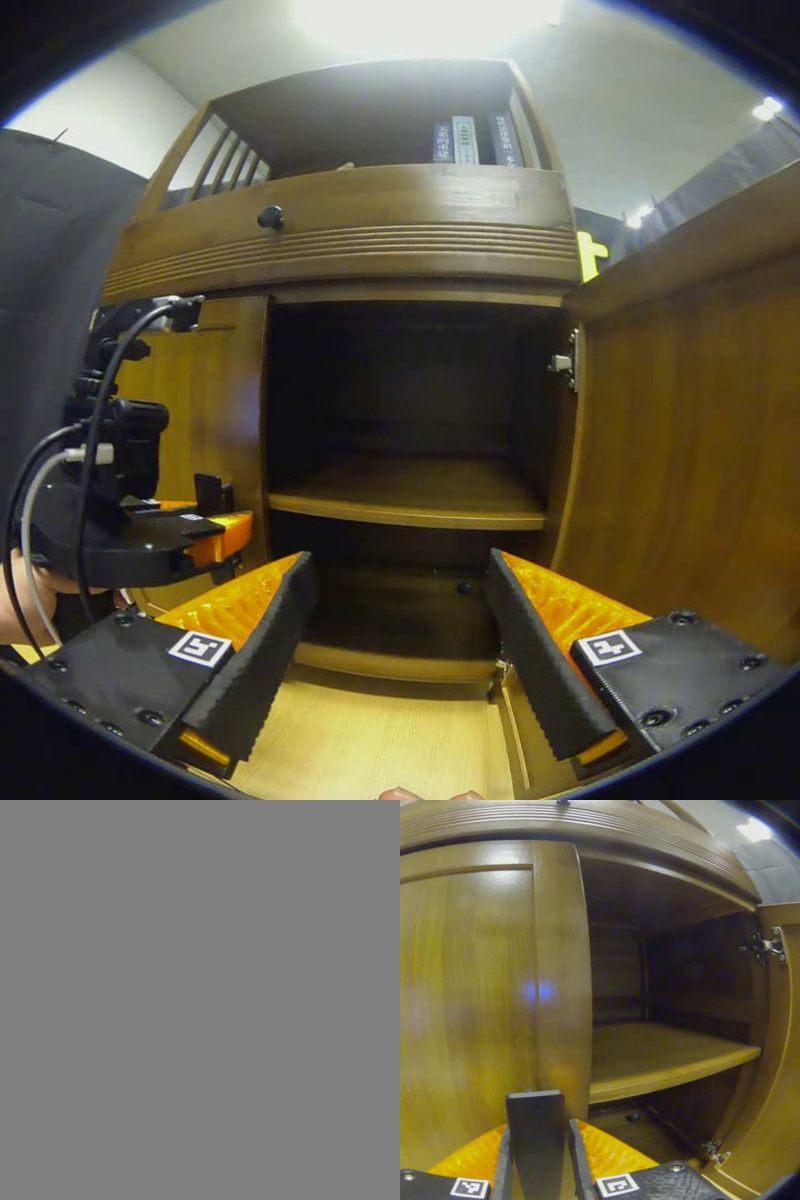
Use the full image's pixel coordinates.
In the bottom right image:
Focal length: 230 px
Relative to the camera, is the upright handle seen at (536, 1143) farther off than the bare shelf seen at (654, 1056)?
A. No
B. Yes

A. No

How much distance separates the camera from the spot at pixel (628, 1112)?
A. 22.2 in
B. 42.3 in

A. 22.2 in

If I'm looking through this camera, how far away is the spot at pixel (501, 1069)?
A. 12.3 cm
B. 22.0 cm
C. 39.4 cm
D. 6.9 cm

A. 12.3 cm

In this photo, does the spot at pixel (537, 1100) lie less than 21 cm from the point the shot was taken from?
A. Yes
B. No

A. Yes

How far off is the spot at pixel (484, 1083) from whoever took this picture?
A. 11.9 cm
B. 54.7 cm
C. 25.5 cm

A. 11.9 cm

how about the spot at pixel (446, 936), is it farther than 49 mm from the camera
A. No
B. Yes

B. Yes

